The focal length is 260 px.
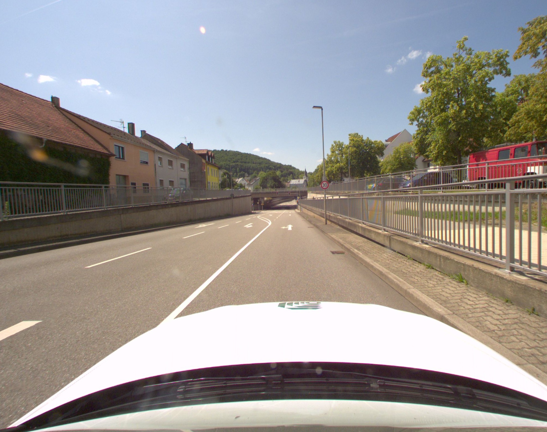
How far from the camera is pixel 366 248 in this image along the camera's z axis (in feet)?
26.3

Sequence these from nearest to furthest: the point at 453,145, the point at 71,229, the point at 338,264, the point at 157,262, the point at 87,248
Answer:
1. the point at 338,264
2. the point at 157,262
3. the point at 87,248
4. the point at 71,229
5. the point at 453,145

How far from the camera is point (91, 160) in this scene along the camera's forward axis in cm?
2324

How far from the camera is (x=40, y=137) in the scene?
1836 centimetres

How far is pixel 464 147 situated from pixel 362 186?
28.7 feet

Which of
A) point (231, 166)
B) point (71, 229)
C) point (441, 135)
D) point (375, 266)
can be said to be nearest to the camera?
point (375, 266)

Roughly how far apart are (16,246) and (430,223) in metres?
13.4

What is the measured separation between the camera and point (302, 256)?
7860 mm

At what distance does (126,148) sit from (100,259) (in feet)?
78.3

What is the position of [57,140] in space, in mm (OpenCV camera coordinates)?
(-15008, -5287, 19710)

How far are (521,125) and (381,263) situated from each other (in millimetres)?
10211

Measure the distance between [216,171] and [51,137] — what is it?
49232 millimetres

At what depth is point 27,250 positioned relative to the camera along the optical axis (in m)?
9.68

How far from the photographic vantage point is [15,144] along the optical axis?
16.8 m

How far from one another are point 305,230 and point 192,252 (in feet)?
26.5

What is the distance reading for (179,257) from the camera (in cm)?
830

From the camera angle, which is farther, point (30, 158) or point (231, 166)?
point (231, 166)

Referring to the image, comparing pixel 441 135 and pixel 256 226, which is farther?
pixel 256 226

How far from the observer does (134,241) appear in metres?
12.4

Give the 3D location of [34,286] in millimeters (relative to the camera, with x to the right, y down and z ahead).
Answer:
(-4707, 1370, 5785)

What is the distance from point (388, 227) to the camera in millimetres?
7878

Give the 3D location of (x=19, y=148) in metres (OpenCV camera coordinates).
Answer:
(-14.95, -3.99, 16.88)
